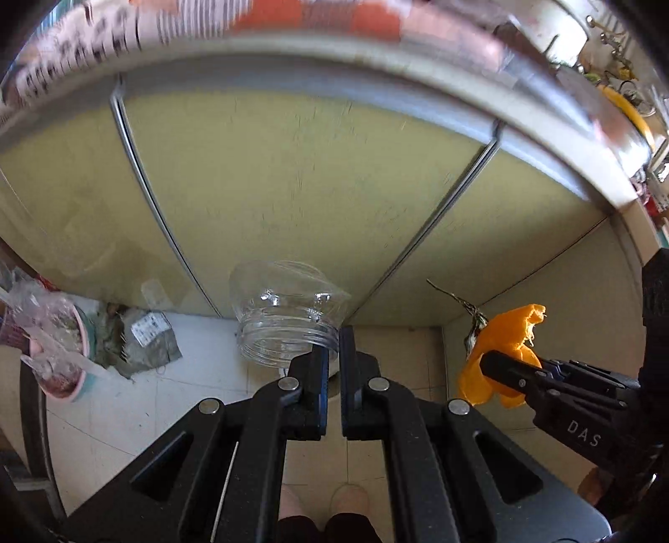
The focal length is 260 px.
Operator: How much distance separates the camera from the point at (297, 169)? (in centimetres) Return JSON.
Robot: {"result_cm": 25.1}
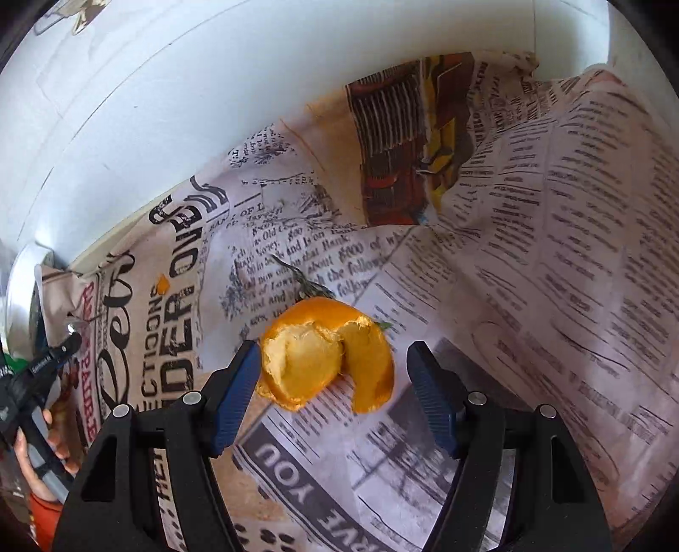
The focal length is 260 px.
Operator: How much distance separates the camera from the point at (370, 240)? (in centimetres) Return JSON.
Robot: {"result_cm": 16.5}
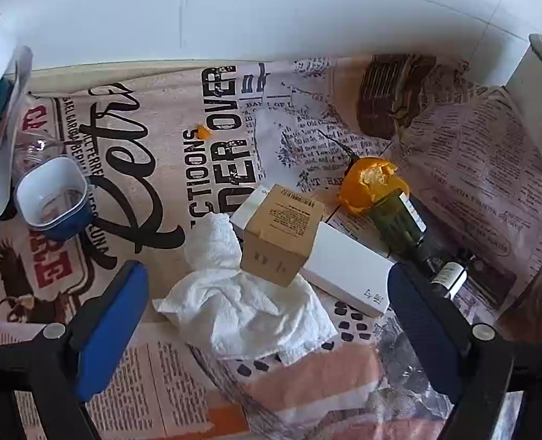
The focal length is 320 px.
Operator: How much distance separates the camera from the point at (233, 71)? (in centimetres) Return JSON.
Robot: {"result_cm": 34.9}
